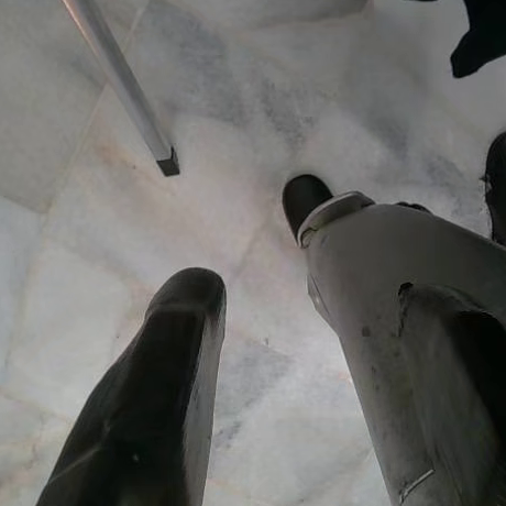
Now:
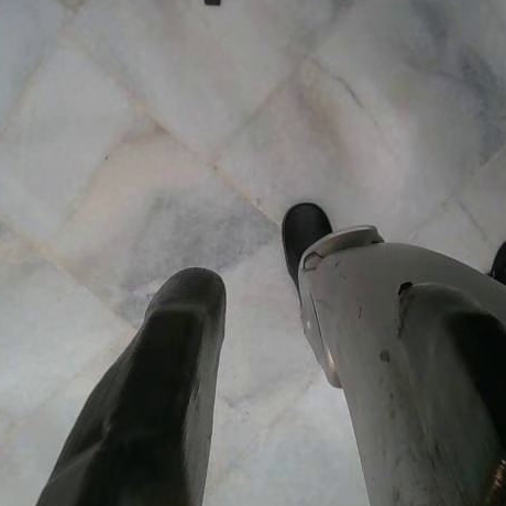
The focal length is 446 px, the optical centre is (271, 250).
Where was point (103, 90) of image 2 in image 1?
[95, 279]
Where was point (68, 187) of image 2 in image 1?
[91, 369]
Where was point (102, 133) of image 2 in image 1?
[107, 316]
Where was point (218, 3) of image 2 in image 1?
[178, 173]
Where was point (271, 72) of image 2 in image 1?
[246, 223]
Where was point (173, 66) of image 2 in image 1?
[153, 241]
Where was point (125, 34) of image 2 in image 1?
[99, 223]
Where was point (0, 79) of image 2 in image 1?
out of view
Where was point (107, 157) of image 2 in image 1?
[118, 336]
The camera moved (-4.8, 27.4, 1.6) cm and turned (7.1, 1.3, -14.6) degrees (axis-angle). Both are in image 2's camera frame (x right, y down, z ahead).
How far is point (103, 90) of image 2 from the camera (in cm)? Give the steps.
In image 1: (95, 279)
Lens distortion: small
With the camera's turn undone = (95, 279) rotated by (-7.1, -1.3, 14.6) degrees = (73, 287)
Parallax in y = 287 - 90 = 197 px
Pixels from centre = 287 - 250 = 37 px
Depth = (focal length * move down - pixels from centre * move ahead) / parallax = (446 * 27.4 - 37 * 1.6) / 197 = (12220.4 - 59.2) / 197 = 12161.2 / 197 = 61.7 cm
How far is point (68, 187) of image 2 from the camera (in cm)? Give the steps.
In image 1: (91, 369)
Lens distortion: small
With the camera's turn undone = (91, 369) rotated by (-7.1, -1.3, 14.6) degrees = (40, 378)
Parallax in y = 378 - 187 = 191 px
Pixels from centre = 378 - 250 = 128 px
Depth = (focal length * move down - pixels from centre * move ahead) / parallax = (446 * 27.4 - 128 * 1.6) / 191 = (12220.4 - 204.8) / 191 = 12015.6 / 191 = 62.9 cm
